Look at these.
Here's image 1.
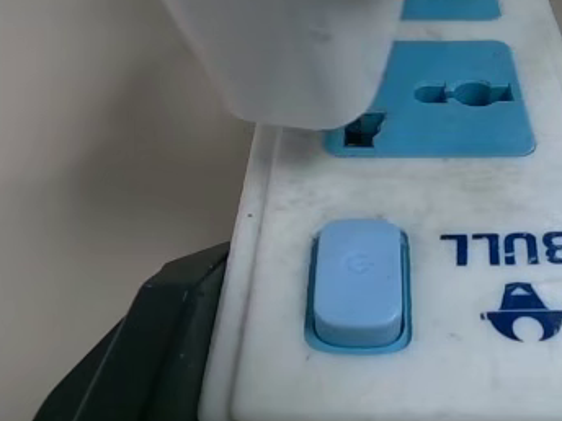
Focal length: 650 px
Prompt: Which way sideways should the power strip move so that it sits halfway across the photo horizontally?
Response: left

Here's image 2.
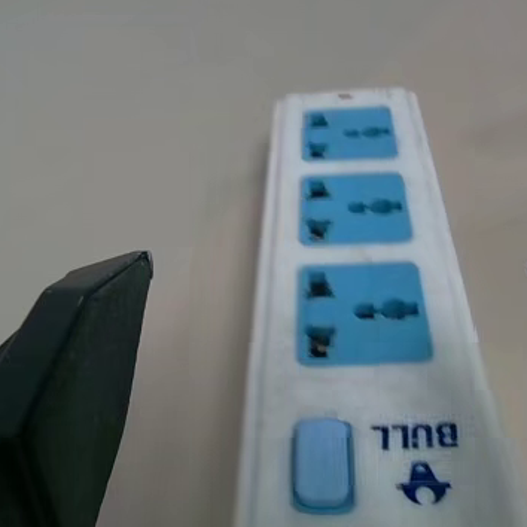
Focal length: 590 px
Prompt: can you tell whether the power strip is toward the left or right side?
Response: right

